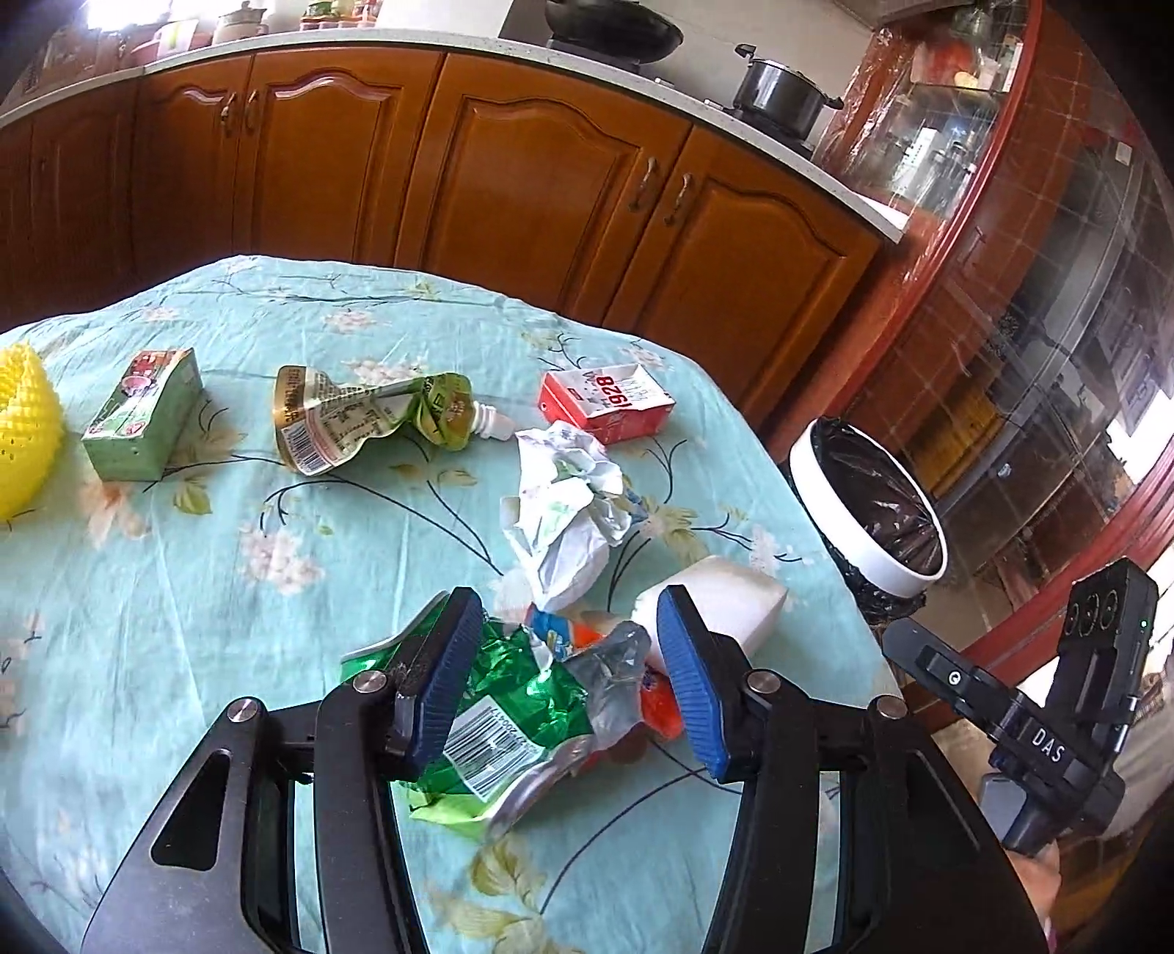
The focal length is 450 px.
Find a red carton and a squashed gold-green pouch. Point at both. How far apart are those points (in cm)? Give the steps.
Red carton: at (604, 400), depth ≈ 29.9 cm
Squashed gold-green pouch: at (366, 418), depth ≈ 21.9 cm
Offset across the image ≈ 13.2 cm
Depth offset = 29.9 - 21.9 = 8.0 cm
Distance = sqrt(offset across the image^2 + depth offset^2) = sqrt(13.2^2 + 8.0^2) = 15.4 cm
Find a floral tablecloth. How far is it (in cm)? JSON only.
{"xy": [219, 587], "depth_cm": 15.2}
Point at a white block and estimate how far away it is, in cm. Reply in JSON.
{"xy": [723, 599], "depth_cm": 19.0}
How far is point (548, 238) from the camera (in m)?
0.764
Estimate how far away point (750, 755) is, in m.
0.059
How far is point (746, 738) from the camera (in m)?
0.063
